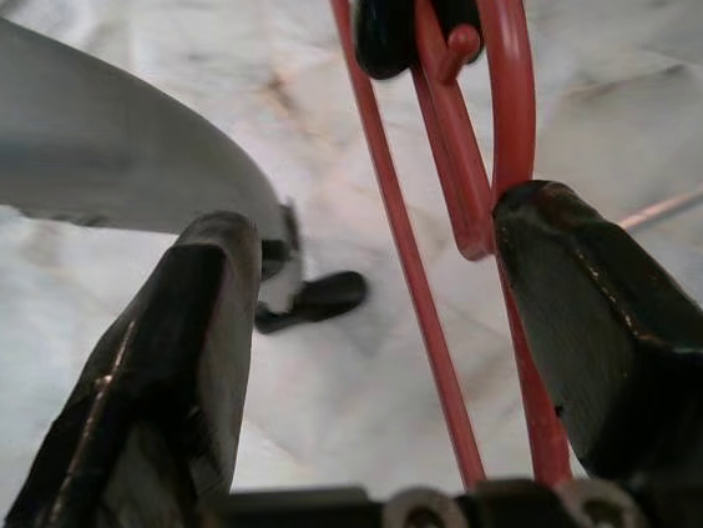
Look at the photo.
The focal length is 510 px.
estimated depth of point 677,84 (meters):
0.881
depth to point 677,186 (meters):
0.832
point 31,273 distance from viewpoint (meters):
0.951
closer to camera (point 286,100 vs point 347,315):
point 347,315
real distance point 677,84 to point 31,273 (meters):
1.235
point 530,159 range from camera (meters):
0.099
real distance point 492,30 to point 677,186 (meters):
0.902
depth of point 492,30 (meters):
0.095
